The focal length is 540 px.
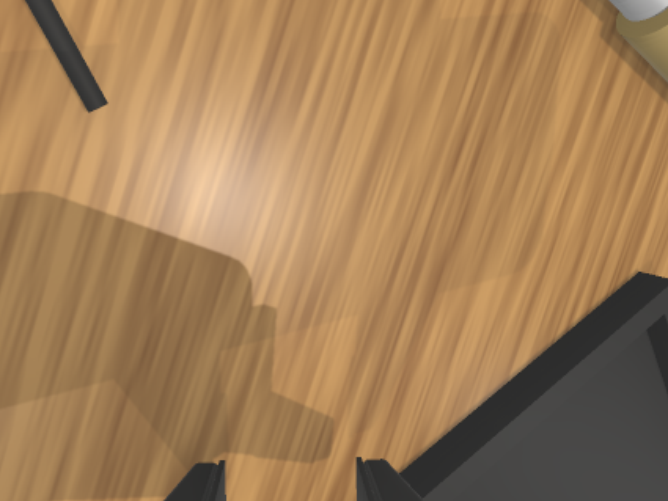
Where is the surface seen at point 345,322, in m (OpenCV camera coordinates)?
(0.003, 0.018, 0.134)

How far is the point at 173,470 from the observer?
122 millimetres

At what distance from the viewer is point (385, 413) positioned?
0.145 metres

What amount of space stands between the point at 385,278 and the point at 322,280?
0.057 feet

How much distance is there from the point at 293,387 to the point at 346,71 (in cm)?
7.5

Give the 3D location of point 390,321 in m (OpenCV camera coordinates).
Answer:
(0.014, 0.018, 0.140)

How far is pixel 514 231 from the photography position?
0.498 feet

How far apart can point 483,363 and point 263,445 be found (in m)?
0.066

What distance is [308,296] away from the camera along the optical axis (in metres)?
0.128

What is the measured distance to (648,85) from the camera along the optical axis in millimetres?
163

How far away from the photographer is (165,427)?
0.119m

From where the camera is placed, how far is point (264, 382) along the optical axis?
0.127 metres

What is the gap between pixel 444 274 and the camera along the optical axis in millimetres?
144

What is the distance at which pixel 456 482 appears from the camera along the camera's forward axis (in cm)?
14.5

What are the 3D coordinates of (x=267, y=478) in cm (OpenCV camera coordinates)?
(-1.6, 5.6, 13.3)
